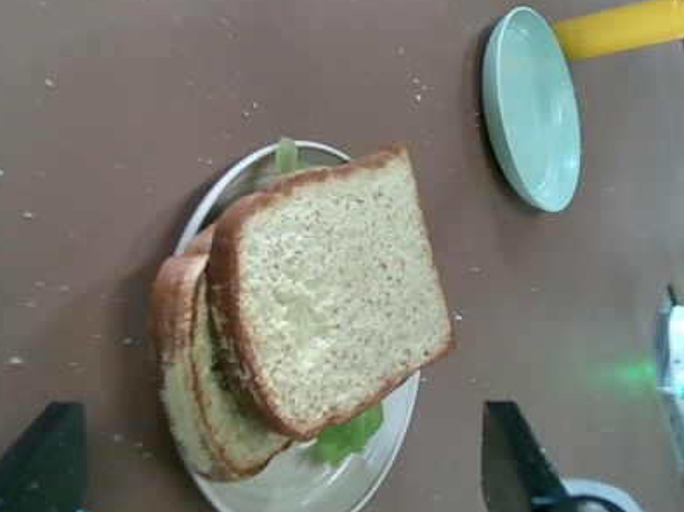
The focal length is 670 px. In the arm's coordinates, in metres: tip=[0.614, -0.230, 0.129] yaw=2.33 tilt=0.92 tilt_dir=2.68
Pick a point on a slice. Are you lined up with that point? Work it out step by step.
Slice: at (328, 306)
Where the gripper would land if lowered straight down: (13, 375)
Gap right in the image ≈ 0.109 m
Gap up in the image ≈ 0.022 m
Image right, in the arm's axes = (cos(yaw), sin(yaw)) = (cos(2.33), sin(2.33)) = (-0.688, 0.725)
Image up, in the arm's axes = (-sin(yaw), cos(yaw)) = (-0.725, -0.688)
Move = gap right × image right + gap up × image up = 0.109 × (-0.688, 0.725) + 0.022 × (-0.725, -0.688) = (-0.091, 0.064) m
Target = tip + move = (0.614, -0.230) + (-0.091, 0.064) = (0.523, -0.166) m
Length of the move = √((-0.091)² + 0.064²) = 0.111 m
Lined up (within 0.02 m)? 0.111 ≥ 0.02, so no
